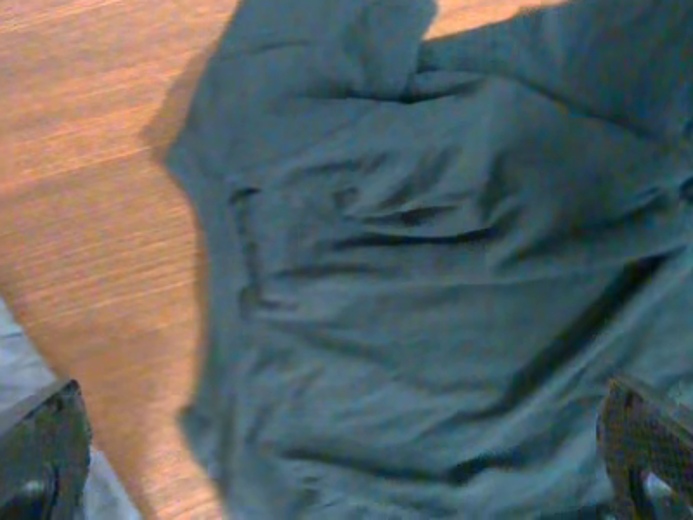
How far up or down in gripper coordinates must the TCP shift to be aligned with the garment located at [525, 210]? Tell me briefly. You'd move 123 millimeters down.
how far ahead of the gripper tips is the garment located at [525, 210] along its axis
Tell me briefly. Close to 326 millimeters.
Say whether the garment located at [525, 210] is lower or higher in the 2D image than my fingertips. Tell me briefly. In the 2D image, the garment located at [525, 210] appears higher than the fingertips.
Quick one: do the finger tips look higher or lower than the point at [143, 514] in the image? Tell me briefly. The finger tips are higher in the image.
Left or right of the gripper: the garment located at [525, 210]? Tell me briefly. That's right.
